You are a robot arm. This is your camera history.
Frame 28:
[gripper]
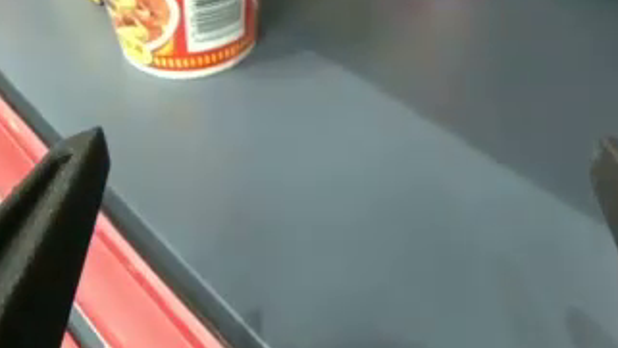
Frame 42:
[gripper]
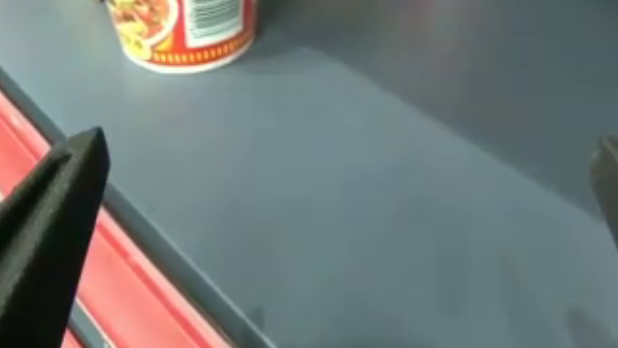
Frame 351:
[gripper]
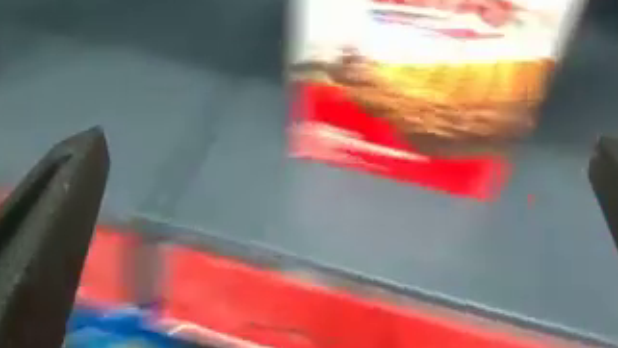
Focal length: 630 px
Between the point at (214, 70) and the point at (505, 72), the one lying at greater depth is the point at (214, 70).
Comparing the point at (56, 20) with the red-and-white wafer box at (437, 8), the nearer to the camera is the red-and-white wafer box at (437, 8).
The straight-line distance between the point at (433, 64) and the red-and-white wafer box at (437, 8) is 1 inch.
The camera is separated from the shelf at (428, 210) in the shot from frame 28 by 8 inches.
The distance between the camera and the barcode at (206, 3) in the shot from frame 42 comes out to 10 inches.
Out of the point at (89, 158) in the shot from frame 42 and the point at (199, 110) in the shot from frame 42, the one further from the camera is the point at (199, 110) in the shot from frame 42.
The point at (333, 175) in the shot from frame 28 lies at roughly 9 inches from the camera.
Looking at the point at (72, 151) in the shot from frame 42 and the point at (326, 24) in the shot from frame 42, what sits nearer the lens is the point at (72, 151) in the shot from frame 42.
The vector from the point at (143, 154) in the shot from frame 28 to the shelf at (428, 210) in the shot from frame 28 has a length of 4 inches.
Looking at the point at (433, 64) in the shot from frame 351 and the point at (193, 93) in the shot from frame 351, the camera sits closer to the point at (433, 64) in the shot from frame 351.
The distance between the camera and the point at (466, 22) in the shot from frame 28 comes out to 11 inches.
